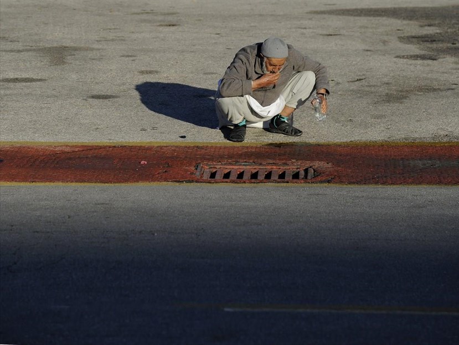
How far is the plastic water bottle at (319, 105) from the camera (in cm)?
1828.1
